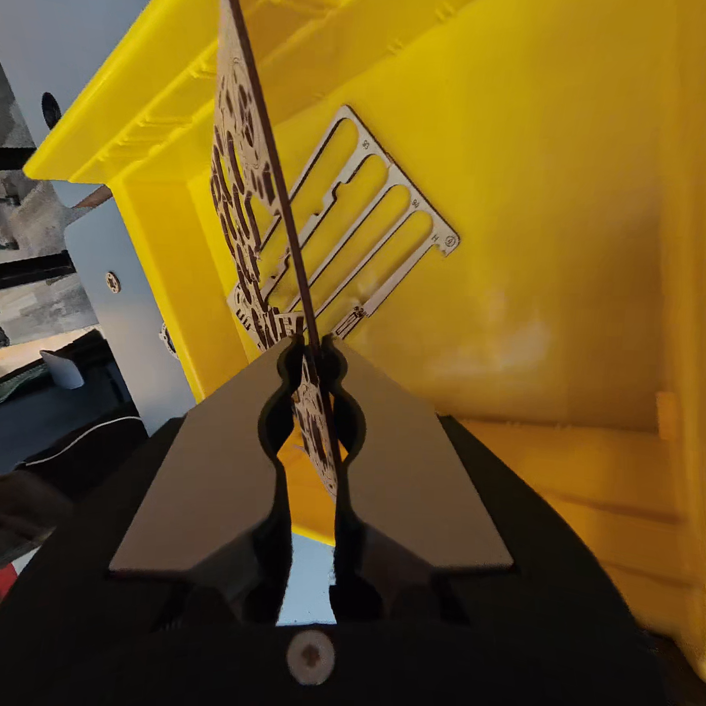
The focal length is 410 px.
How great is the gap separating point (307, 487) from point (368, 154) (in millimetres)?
172

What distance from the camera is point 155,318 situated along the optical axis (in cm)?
38.6

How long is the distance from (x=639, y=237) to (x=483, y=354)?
7.6cm

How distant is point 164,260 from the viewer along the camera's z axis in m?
0.28

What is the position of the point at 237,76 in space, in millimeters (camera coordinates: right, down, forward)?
(-35, -81, 122)

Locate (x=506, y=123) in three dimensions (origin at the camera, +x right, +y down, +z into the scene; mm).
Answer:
(59, -90, 173)

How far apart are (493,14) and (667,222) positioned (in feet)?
0.32

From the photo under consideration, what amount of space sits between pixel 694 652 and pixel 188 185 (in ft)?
1.11

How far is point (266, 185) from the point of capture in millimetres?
132

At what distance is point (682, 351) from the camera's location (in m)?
0.13

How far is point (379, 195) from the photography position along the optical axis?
0.21 m

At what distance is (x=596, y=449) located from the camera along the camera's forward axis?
186 millimetres

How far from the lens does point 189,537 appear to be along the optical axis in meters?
0.07

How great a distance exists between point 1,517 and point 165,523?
29.43 inches

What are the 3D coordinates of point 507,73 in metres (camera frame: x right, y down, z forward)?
(0.057, -0.105, 0.167)

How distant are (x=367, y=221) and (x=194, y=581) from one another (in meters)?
0.19

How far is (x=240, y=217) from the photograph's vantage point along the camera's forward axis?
18.5 cm

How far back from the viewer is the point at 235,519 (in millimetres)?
69
